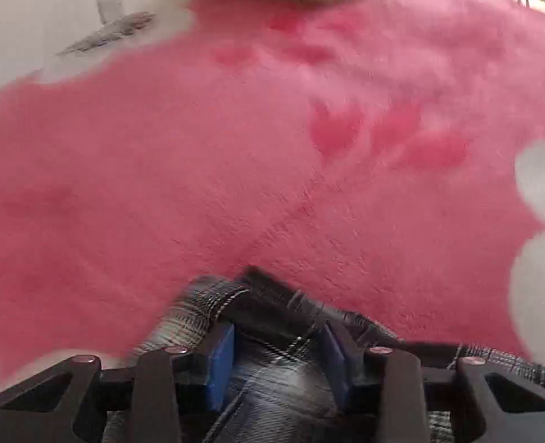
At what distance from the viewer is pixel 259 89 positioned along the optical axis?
0.374 metres

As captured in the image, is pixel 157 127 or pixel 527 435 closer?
pixel 527 435

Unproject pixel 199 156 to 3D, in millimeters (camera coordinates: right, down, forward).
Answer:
(-54, -48, 308)

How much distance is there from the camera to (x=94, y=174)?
1.019 feet

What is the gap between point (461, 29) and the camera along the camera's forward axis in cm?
45.2

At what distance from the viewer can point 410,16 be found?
0.489 meters

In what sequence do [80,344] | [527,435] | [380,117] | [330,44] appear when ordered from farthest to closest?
1. [330,44]
2. [380,117]
3. [80,344]
4. [527,435]

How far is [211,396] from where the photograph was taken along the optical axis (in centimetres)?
9.1

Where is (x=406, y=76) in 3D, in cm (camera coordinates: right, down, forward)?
(12.6, -13.8, 37.1)

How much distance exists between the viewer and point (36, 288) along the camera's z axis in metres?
0.236

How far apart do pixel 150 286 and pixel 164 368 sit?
0.151 m

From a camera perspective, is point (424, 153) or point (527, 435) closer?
point (527, 435)

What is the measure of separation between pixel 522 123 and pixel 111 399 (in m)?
0.351

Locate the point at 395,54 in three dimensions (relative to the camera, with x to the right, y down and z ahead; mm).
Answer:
(129, -177, 411)

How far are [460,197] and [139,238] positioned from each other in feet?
0.668

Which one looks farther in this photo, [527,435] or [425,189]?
[425,189]

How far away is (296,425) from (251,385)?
2.1cm

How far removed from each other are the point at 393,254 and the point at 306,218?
5.7cm

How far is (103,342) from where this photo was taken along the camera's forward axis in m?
0.205

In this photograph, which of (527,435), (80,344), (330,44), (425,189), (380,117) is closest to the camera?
(527,435)

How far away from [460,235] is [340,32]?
333mm

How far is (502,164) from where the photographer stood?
0.883 ft

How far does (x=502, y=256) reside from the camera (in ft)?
0.699
